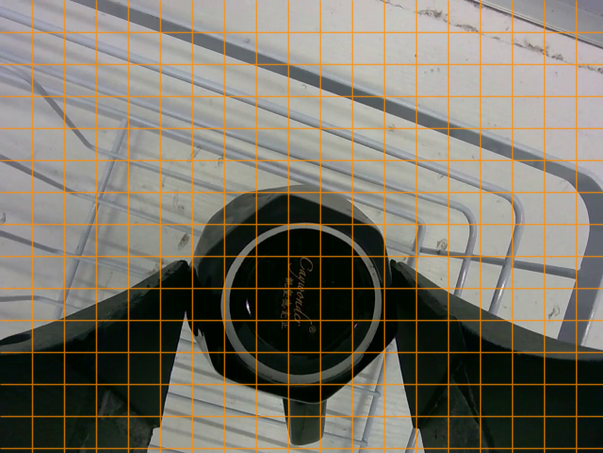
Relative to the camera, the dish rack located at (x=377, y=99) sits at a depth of 5.0 inches.
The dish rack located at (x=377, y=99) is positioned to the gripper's right.
